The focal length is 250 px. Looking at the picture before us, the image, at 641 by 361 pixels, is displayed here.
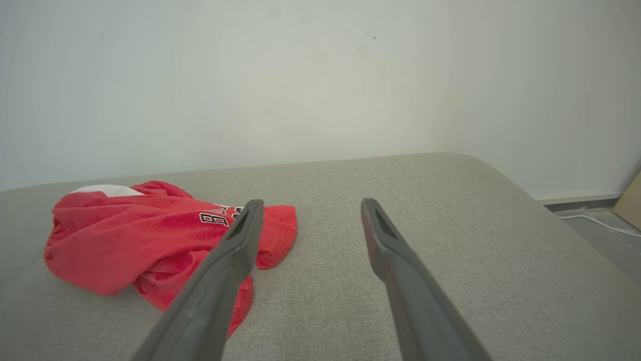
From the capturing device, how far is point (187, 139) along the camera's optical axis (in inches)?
23.60

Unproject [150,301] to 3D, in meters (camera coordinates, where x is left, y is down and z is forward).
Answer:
(0.152, 0.110, 0.217)

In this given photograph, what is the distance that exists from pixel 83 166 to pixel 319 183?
0.657m

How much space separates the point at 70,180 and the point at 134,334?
2.243ft

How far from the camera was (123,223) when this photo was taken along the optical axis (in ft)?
0.716

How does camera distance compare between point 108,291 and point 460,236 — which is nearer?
point 108,291

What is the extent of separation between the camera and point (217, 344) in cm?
6.5

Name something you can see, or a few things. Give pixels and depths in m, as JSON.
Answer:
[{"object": "garment", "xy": [135, 235], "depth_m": 0.206}]

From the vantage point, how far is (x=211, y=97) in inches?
21.73

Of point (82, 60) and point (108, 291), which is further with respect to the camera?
point (82, 60)

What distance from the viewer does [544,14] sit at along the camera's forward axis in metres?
0.497

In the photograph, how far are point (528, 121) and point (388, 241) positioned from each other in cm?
76.9

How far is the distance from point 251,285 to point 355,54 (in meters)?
0.489

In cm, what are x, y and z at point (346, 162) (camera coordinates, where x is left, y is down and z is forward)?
(-5.1, -3.2, 46.8)

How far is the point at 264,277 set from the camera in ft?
0.812

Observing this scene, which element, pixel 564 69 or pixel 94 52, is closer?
pixel 94 52

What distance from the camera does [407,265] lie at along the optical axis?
0.071m

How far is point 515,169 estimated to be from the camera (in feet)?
2.293
